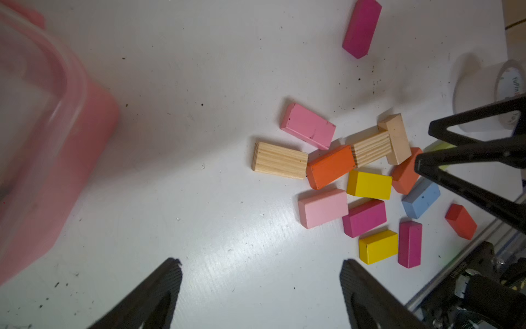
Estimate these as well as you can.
Input: is the pink block located at (302, 122) thinner than 2 centimetres across
(Y/N)
Output: N
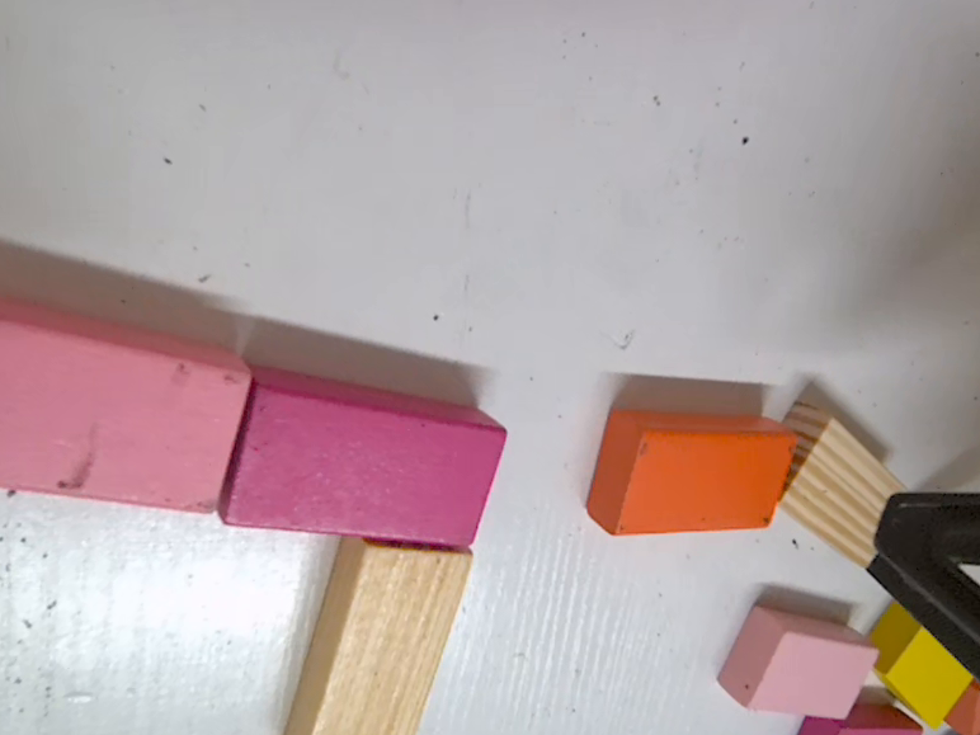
Input: is the light pink block located at (794, 667) thinner than 1 centimetre across
(Y/N)
Output: N
